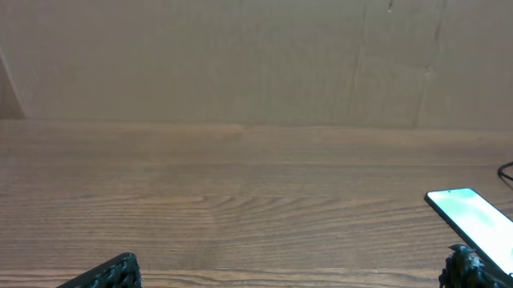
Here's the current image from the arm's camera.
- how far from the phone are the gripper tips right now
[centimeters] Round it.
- 36 cm
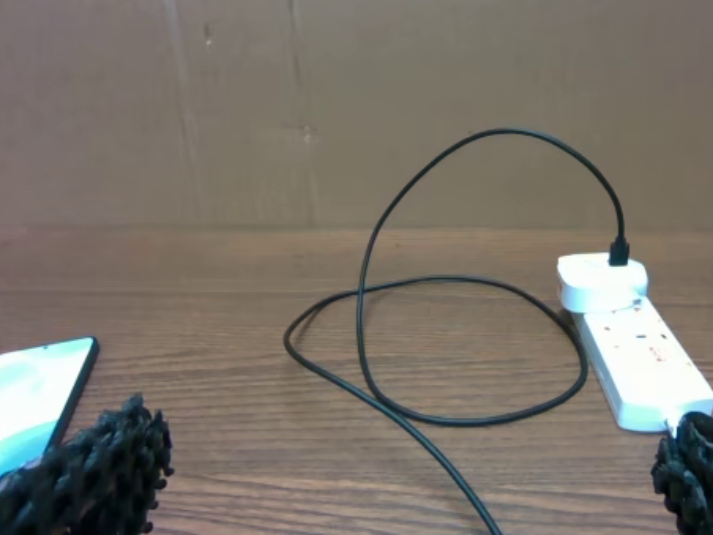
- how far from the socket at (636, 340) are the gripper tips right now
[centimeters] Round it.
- 33 cm
